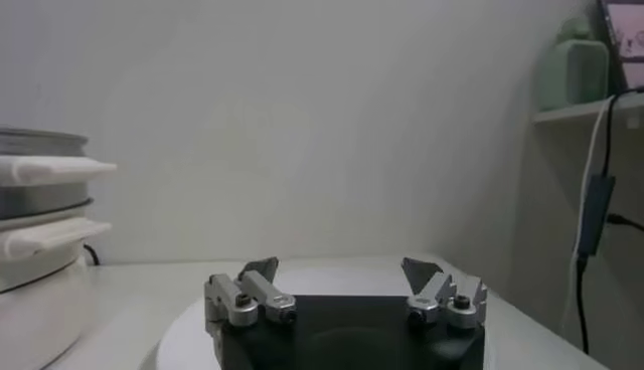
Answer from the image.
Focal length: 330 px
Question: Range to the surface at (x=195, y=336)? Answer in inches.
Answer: Somewhere near 12.7 inches.

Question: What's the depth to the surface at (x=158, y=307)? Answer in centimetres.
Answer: Approximately 43.8 centimetres.

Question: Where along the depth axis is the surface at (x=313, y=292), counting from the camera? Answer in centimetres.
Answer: I'd say 45.3 centimetres.

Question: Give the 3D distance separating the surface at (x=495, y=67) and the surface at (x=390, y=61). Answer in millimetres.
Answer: Roughly 219 millimetres in a straight line.

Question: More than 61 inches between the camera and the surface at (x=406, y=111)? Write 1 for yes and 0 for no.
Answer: 0

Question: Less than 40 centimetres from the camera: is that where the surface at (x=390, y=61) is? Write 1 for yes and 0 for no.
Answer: 0

